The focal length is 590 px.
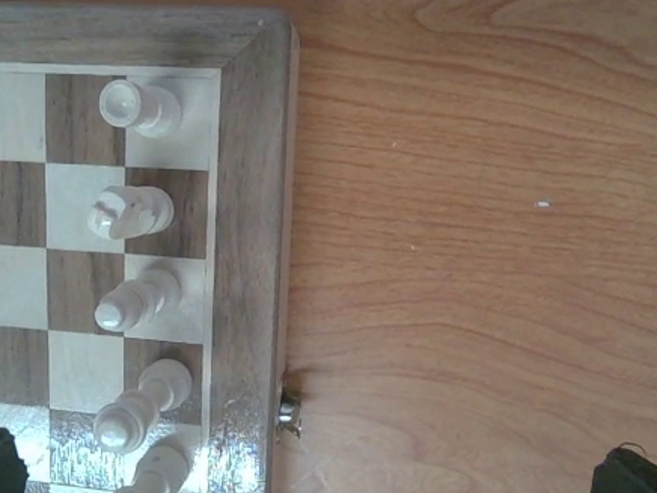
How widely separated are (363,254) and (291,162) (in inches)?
1.72

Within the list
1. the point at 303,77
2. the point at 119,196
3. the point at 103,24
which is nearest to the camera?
the point at 119,196

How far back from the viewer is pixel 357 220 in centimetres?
22.3

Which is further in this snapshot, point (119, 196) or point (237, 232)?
point (237, 232)

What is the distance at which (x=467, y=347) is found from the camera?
224 millimetres

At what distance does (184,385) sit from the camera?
204 mm

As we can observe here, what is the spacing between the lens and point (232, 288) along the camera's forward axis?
20.5 cm

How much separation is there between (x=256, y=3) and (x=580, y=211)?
0.457 ft

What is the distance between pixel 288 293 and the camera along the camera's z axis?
8.97 inches

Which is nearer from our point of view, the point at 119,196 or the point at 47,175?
the point at 119,196

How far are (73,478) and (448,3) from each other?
0.223 m

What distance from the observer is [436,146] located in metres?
0.217

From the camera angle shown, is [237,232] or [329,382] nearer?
[237,232]

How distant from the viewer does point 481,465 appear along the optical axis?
229 mm

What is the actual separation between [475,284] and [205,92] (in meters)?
0.118

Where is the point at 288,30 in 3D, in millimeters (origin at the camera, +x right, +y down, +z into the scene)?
(-13, -70, 194)

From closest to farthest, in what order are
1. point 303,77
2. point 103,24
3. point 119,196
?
point 119,196 < point 103,24 < point 303,77

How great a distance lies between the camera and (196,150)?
200 millimetres

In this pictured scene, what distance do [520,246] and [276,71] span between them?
107 mm

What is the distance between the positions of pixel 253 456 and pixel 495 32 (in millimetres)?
173

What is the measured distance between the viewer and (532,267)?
218 mm

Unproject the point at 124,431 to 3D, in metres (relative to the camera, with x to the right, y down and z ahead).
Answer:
(-0.058, 0.053, 0.163)

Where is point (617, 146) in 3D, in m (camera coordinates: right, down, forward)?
(0.101, -0.035, 0.211)
